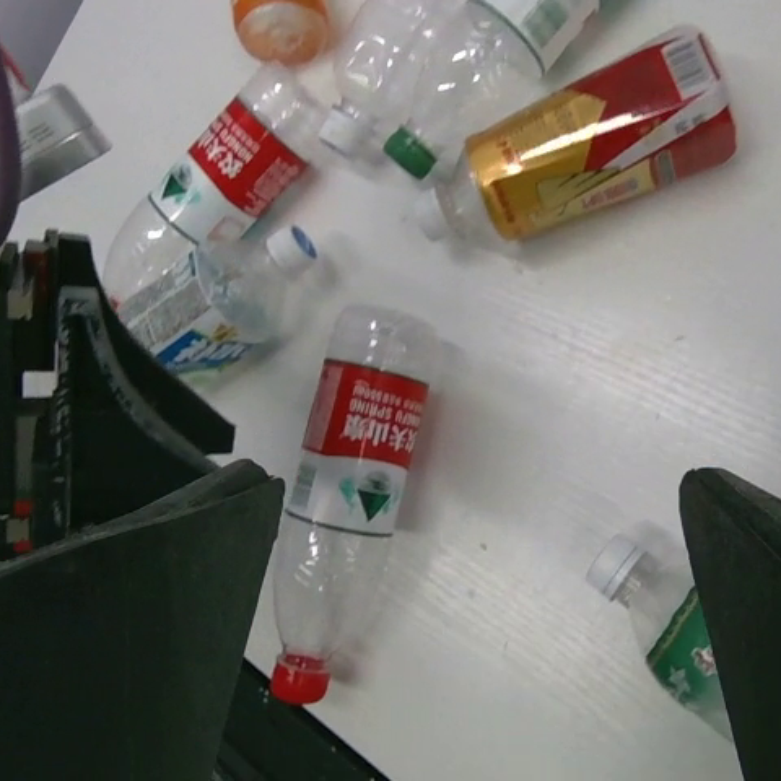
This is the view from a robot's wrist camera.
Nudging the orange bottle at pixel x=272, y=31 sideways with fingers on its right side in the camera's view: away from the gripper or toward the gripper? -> away from the gripper
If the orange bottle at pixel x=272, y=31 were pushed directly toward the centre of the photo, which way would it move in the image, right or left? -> right
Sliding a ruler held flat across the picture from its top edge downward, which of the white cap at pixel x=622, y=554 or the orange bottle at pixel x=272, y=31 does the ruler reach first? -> the orange bottle
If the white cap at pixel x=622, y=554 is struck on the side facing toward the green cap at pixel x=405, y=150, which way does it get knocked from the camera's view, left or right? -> right
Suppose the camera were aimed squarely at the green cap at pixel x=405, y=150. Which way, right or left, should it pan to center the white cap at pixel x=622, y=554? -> right
